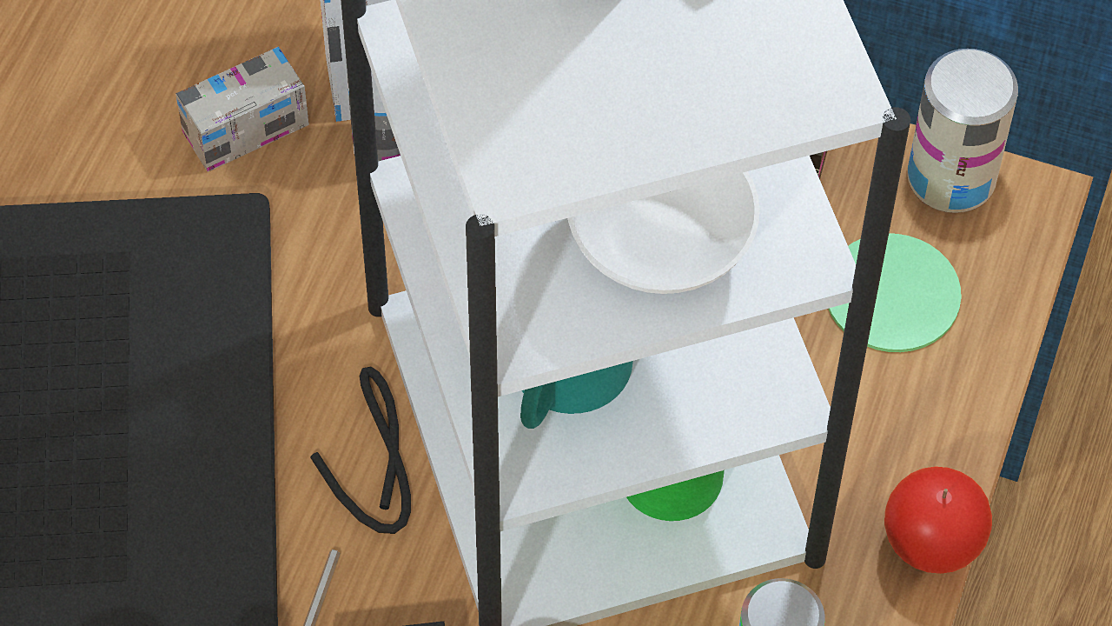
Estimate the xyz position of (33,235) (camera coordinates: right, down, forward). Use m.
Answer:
(-0.379, -0.056, 2.167)

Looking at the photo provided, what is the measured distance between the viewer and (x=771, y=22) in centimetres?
162.9

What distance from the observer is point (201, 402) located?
209.7 centimetres

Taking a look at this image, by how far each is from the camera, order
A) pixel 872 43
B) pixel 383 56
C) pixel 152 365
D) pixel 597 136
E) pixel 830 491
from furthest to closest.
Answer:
1. pixel 872 43
2. pixel 152 365
3. pixel 830 491
4. pixel 383 56
5. pixel 597 136

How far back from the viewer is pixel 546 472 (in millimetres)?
1874

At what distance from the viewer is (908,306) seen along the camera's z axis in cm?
215.1

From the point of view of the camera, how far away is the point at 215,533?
2.04m

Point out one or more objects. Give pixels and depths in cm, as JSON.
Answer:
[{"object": "can", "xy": [962, 129], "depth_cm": 210.2}]

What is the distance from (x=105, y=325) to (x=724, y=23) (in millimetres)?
670

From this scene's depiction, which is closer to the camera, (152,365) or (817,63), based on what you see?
(817,63)

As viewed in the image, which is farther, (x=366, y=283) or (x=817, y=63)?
(x=366, y=283)

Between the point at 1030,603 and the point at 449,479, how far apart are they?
1000 mm

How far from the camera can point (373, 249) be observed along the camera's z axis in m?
2.07

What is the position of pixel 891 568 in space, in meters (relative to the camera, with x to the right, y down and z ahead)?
(0.230, 0.175, 2.048)

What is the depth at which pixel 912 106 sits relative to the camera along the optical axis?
250.7cm

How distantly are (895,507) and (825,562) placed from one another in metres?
0.07

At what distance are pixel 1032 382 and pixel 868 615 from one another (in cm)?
81.7

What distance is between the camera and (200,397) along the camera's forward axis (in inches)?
82.63
